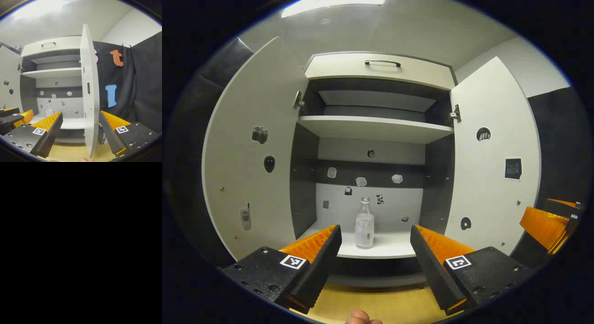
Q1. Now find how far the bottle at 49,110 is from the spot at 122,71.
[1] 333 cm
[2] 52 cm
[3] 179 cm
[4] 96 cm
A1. 4

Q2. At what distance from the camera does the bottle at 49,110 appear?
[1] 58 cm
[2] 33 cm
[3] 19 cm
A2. 1

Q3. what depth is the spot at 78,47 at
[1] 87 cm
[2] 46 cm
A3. 2

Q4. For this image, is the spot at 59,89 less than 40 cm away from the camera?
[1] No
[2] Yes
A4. 1

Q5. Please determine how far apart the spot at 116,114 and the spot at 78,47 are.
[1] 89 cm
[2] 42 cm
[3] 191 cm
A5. 1

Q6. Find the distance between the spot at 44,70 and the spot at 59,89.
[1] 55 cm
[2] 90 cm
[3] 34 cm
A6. 3

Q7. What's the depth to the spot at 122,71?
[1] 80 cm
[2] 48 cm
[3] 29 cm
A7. 1

